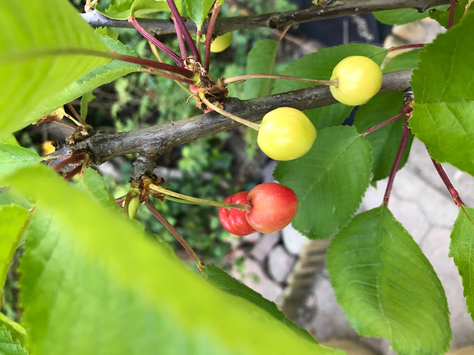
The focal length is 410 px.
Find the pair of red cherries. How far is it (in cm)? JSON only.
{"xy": [259, 210], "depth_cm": 15.2}
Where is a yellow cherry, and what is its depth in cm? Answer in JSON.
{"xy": [286, 134], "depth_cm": 12.6}
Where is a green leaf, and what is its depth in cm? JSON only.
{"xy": [249, 296], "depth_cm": 14.3}
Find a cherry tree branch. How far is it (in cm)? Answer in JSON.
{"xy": [206, 123], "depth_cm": 14.9}
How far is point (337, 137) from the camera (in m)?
0.18
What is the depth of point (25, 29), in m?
0.09
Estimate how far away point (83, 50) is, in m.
0.10
